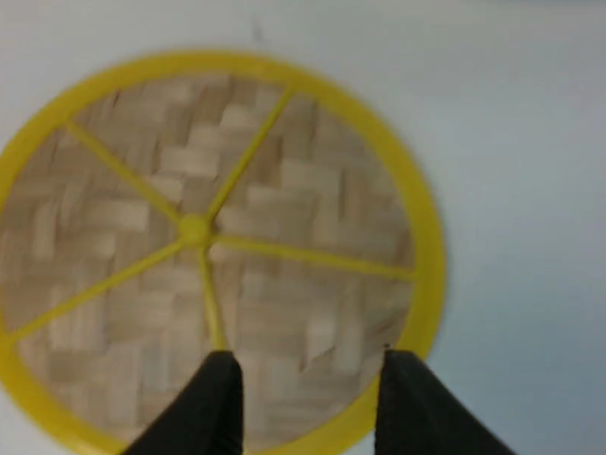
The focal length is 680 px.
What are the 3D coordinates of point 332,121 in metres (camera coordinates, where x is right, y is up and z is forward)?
(0.014, 0.051, 0.326)

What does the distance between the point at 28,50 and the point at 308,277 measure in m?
0.19

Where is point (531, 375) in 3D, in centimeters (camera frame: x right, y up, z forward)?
(10.3, -6.6, 30.7)

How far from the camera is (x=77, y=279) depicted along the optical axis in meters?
0.29

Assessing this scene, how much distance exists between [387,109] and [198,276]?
0.13 metres

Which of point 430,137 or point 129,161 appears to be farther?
point 430,137

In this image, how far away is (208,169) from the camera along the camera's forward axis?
305 mm

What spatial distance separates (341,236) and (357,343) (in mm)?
47

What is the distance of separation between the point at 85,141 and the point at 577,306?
241mm

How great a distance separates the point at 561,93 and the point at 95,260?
243mm

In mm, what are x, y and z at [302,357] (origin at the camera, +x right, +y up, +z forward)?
(0, -54, 284)

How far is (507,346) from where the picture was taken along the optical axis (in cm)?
31.1

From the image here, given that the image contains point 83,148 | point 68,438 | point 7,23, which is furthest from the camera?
point 7,23

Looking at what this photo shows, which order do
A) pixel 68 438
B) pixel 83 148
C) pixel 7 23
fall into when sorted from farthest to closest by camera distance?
pixel 7 23 > pixel 83 148 > pixel 68 438

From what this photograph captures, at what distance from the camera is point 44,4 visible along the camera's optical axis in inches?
14.28

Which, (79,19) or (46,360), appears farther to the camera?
(79,19)

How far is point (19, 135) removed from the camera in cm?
32.7

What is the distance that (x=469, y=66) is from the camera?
1.168ft

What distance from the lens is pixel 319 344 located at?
11.26 inches

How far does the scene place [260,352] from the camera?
28.3 centimetres

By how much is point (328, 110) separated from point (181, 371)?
5.53 inches

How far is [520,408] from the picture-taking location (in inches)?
11.92

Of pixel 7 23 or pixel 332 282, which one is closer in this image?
pixel 332 282
